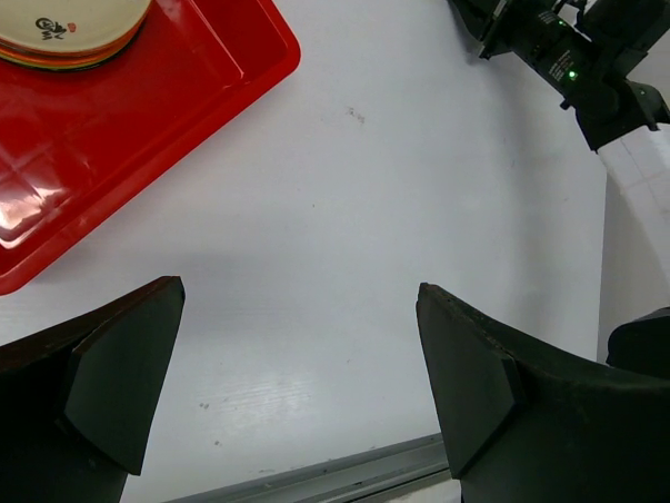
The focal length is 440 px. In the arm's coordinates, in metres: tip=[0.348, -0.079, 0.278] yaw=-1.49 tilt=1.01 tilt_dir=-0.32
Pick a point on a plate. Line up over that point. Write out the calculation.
Plate: pixel (56, 10)
Spot straight below the gripper: (147, 262)
Gap right in the picture ≈ -0.072 m
Gap up in the picture ≈ 0.174 m
Picture right, in the arm's axes = (cos(yaw), sin(yaw)) = (cos(-1.49), sin(-1.49)) = (0.081, -0.997)
Picture up, in the arm's axes = (-sin(yaw), cos(yaw)) = (0.997, 0.081)
Move = gap right · picture right + gap up · picture up = -0.072 · (0.081, -0.997) + 0.174 · (0.997, 0.081) = (0.168, 0.086) m
Target = tip + move = (0.348, -0.079) + (0.168, 0.086) = (0.516, 0.007) m
Length of the move = √(0.168² + 0.086²) = 0.189 m
Lined up before the move (within 0.02 m)? 0.189 ≥ 0.02, so no
